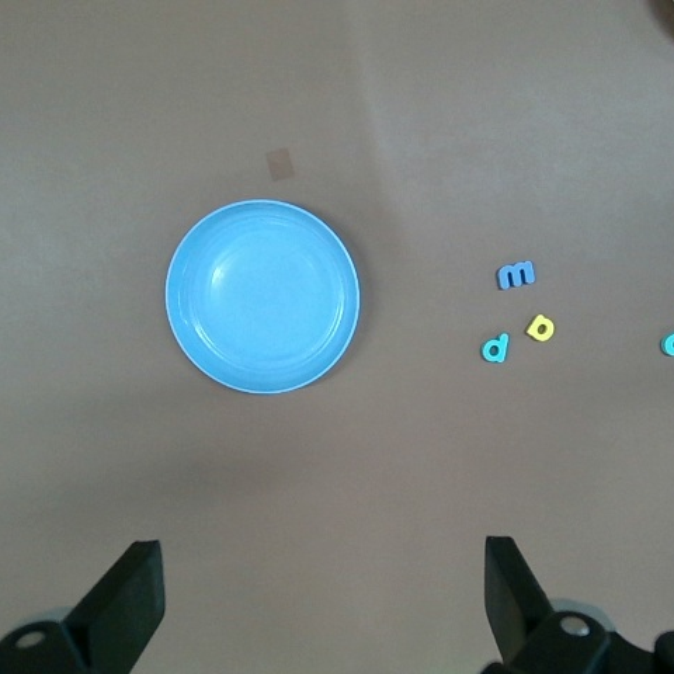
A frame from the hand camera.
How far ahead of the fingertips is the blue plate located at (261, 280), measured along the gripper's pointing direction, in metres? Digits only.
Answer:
0.412
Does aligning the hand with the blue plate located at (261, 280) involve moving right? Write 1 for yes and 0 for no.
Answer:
0
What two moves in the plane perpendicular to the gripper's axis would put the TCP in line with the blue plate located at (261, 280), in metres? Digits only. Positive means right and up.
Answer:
(-0.094, 0.092)
